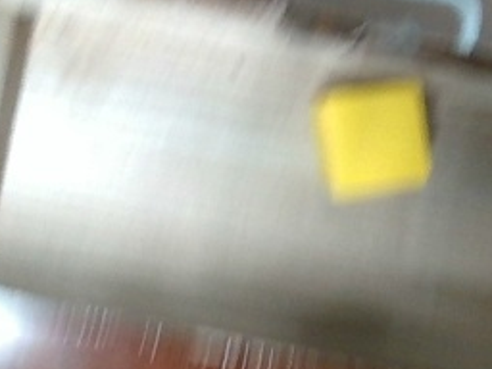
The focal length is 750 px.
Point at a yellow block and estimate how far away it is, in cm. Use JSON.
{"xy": [369, 122], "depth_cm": 39.0}
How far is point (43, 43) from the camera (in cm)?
38.7
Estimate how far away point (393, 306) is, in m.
0.418
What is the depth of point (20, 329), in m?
0.316
